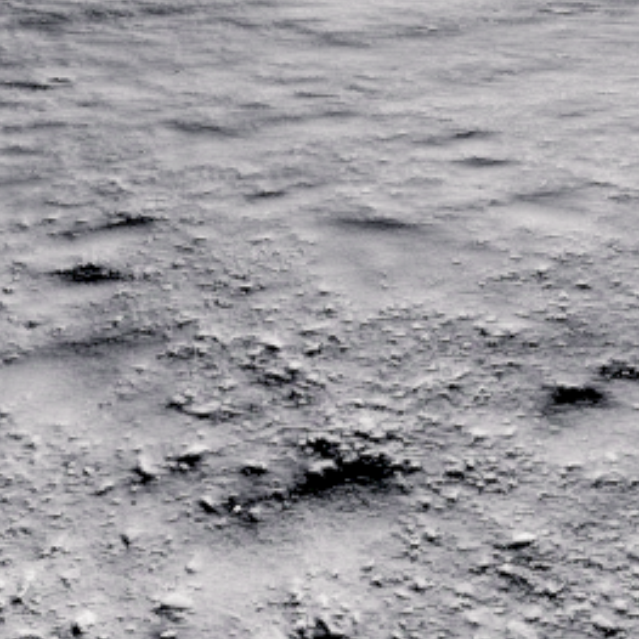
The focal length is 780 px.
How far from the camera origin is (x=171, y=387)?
5053 mm

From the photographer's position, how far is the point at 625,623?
330cm

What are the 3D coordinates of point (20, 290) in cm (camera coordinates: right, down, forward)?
(-237, -30, 643)

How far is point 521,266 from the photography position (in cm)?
590

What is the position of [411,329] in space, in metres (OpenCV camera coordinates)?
(0.62, 0.02, 5.31)

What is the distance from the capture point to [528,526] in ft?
12.4

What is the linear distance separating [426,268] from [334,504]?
2463 millimetres

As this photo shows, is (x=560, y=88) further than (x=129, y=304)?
Yes

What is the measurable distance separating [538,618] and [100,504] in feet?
7.08

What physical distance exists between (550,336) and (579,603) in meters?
1.99

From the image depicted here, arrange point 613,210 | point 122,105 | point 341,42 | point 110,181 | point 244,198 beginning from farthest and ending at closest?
1. point 341,42
2. point 122,105
3. point 110,181
4. point 244,198
5. point 613,210

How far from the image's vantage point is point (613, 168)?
24.5 feet

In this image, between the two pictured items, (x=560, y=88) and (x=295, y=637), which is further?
(x=560, y=88)

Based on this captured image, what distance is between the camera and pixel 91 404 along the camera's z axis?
5.00 m

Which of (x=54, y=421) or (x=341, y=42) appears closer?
(x=54, y=421)

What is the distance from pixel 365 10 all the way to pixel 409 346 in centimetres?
1474

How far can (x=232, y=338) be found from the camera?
17.9 ft

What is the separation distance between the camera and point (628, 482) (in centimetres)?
391

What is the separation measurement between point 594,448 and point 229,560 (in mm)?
1858

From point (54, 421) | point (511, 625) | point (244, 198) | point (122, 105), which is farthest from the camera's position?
point (122, 105)

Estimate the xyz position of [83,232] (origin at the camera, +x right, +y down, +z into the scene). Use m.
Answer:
(-2.18, -0.87, 7.35)

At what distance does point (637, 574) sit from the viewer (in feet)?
11.4

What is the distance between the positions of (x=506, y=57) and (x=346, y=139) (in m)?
5.12
